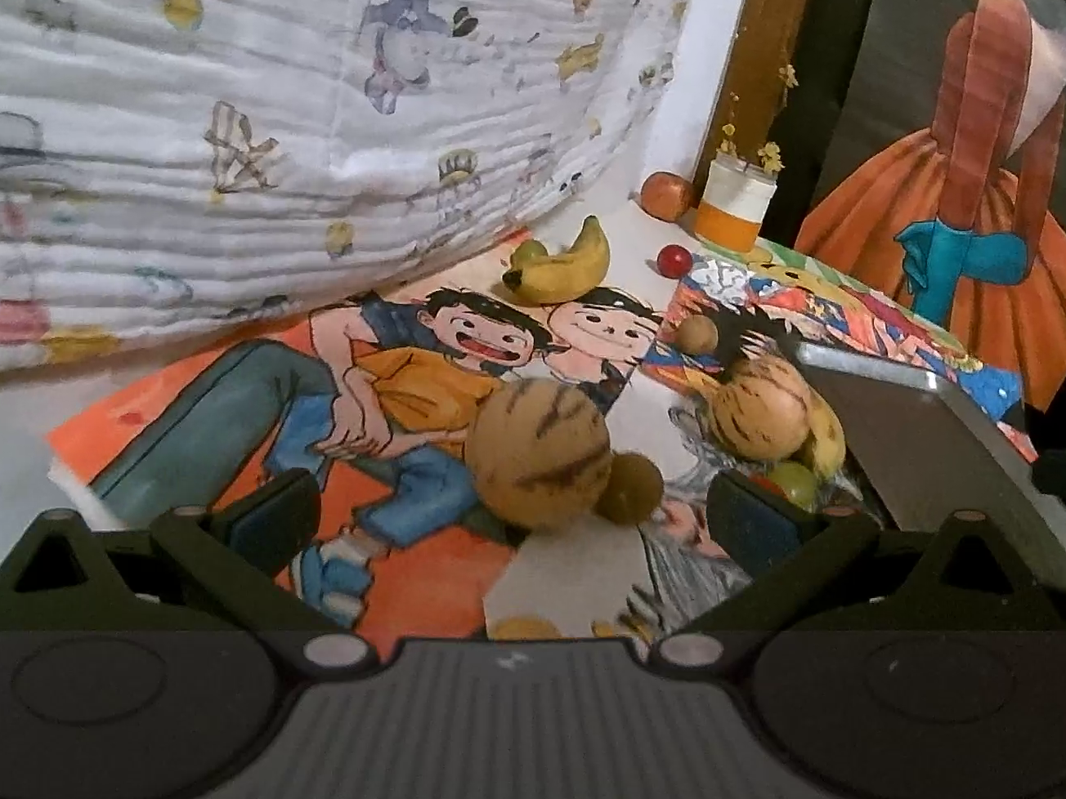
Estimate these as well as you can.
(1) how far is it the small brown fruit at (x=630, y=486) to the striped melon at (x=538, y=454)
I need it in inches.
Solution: 2.0
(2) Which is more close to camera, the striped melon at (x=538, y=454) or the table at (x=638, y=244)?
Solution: striped melon
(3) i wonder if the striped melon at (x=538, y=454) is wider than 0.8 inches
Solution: yes
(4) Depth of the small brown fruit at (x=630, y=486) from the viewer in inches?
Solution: 8.6
